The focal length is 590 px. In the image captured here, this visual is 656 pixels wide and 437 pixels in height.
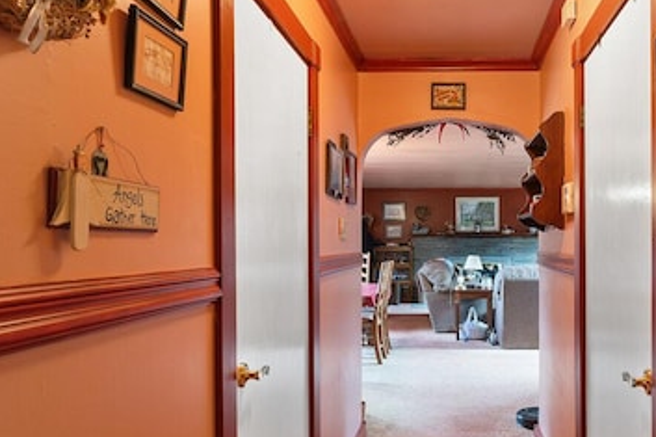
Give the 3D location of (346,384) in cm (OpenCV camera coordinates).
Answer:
(10, 89, 308)

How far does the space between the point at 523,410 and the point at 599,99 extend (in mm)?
2677

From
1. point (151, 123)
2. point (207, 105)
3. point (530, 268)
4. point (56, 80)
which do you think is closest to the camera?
point (56, 80)

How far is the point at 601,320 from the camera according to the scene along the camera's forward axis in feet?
6.29

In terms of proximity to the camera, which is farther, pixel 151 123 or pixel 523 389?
pixel 523 389

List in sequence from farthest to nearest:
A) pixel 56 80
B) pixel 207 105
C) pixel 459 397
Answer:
pixel 459 397 > pixel 207 105 > pixel 56 80

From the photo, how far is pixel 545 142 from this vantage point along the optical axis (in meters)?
2.67

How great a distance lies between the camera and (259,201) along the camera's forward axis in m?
1.82

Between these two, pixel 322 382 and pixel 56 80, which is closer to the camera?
pixel 56 80

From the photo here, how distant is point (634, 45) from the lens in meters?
1.60

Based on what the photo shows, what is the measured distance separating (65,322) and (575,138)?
6.67ft

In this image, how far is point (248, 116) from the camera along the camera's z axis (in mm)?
1757

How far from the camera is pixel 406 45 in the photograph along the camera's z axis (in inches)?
130

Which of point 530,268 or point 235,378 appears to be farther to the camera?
point 530,268

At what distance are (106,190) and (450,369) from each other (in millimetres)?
4971

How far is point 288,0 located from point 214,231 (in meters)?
1.13

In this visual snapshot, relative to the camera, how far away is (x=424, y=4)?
2.77 metres

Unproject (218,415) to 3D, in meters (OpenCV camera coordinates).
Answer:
(-0.26, 0.48, 1.45)

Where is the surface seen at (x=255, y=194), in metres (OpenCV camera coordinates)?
(-0.20, -0.06, 1.79)

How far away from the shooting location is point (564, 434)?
2.52 metres

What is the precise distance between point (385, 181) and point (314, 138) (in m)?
8.98

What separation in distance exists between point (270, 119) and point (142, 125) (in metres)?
0.79

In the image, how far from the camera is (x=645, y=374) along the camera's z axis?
140cm
